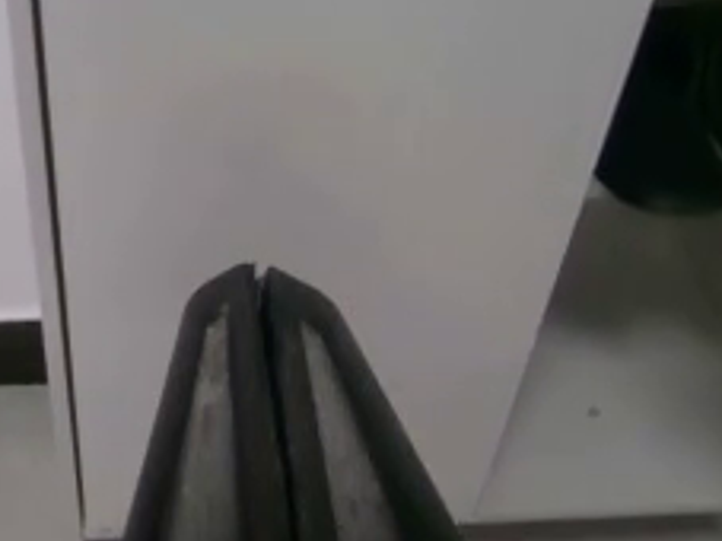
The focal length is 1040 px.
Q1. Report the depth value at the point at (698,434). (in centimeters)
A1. 80.3

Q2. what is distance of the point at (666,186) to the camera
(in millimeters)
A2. 620

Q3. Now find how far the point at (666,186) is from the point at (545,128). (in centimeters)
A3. 14.7

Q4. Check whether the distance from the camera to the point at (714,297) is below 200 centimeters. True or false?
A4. true

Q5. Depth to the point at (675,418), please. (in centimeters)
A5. 81.0

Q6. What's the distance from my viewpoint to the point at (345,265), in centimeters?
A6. 52.6

